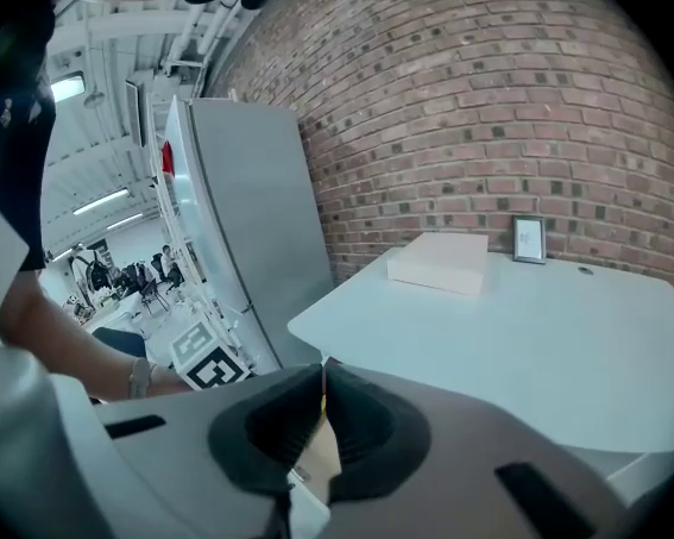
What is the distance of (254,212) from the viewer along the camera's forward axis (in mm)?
637

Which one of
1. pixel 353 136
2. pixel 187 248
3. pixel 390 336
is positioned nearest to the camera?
pixel 390 336

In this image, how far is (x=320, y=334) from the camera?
1.161 ft

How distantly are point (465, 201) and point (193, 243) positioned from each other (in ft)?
3.900

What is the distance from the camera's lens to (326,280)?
99.6 cm

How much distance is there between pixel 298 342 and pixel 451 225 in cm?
86.0

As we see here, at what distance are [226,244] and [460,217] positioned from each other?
836mm

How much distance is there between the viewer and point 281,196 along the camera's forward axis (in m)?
0.720

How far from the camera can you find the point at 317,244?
36.25 inches

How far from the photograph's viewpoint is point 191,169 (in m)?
0.432

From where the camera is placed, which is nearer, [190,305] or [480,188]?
[480,188]

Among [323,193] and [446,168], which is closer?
[446,168]

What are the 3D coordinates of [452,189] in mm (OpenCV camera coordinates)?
(408, -281, 558)

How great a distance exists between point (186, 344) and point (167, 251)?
5.841m

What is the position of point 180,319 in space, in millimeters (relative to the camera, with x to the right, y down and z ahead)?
(-2189, 687, 1942)

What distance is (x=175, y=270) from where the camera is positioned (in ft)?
11.467

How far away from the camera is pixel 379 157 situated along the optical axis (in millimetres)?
665
